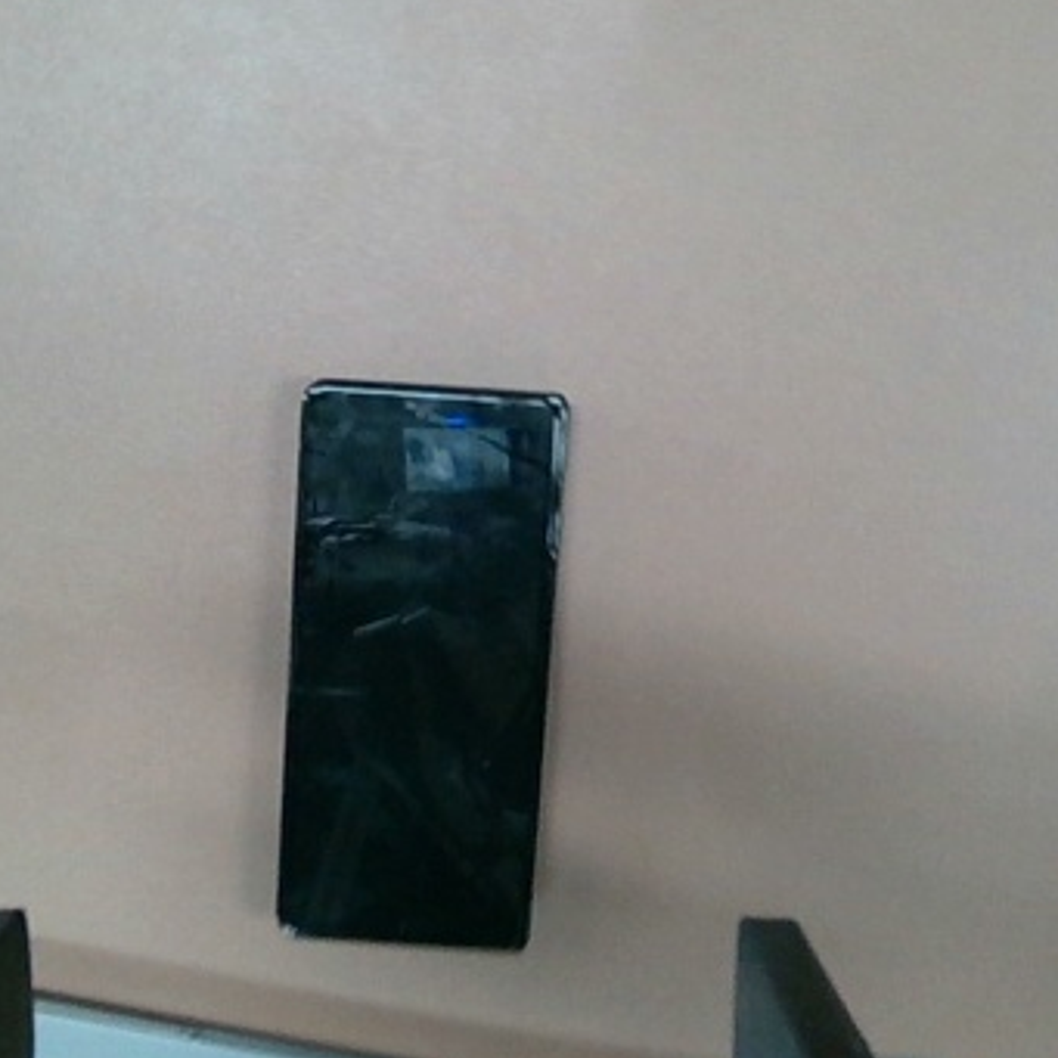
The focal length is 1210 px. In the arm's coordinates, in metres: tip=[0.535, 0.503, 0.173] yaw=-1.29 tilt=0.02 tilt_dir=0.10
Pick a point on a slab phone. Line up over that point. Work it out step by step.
Slab phone: pixel (423, 662)
Spot straight below the gripper: (425, 672)
Offset right in the picture ≈ 0.000 m
Offset up in the picture ≈ 0.003 m
Picture right, in the arm's axes = (cos(yaw), sin(yaw)) = (cos(-1.29), sin(-1.29)) = (0.277, -0.961)
Picture up, in the arm's axes = (-sin(yaw), cos(yaw)) = (0.961, 0.277)
Move = offset right · picture right + offset up · picture up = 0.000 · (0.277, -0.961) + 0.003 · (0.961, 0.277) = (0.003, 0.001) m
Target = tip + move = (0.535, 0.503) + (0.003, 0.001) = (0.538, 0.504) m
Length of the move = √(0.003² + 0.001²) = 0.003 m
Lined up to begin with (within 0.02 m)? 0.003 < 0.02, so yes
